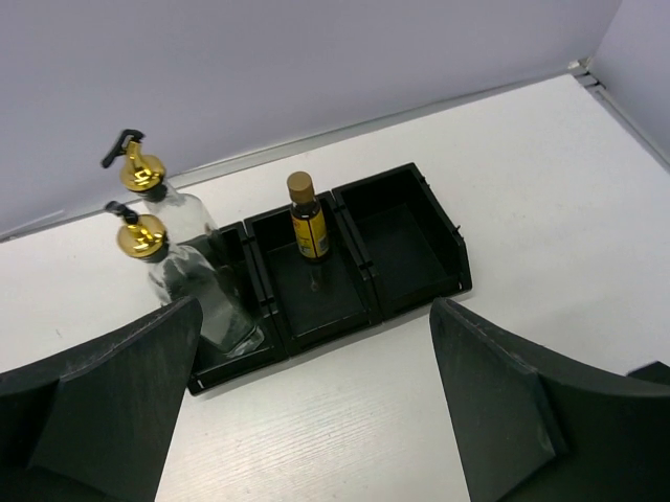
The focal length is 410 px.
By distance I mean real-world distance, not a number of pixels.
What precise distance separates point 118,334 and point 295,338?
0.382 meters

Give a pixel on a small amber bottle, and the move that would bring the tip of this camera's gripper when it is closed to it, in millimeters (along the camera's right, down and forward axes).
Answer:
[305, 220], offset (-26, -61, 341)

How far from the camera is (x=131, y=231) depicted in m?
0.296

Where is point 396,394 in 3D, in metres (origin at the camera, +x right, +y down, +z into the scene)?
(0.076, 0.162, 0.481)

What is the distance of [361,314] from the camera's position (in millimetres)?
489

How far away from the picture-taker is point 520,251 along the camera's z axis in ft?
1.834

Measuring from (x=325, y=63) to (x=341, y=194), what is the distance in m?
0.216

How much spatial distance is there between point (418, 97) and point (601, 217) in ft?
1.153

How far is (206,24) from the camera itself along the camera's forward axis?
510 mm

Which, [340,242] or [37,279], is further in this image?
[37,279]

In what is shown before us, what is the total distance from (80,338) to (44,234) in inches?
8.22

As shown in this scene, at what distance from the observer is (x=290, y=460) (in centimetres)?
45.5

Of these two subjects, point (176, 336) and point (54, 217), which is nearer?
point (176, 336)

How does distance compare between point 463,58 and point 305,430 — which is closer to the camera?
point 305,430

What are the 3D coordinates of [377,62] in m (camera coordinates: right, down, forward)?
(0.072, -0.303, 0.633)

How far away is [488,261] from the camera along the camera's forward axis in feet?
1.824

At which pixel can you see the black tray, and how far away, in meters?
(461,274), 0.502 meters

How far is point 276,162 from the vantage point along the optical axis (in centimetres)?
67.9

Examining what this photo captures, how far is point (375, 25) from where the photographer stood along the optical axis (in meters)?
0.580
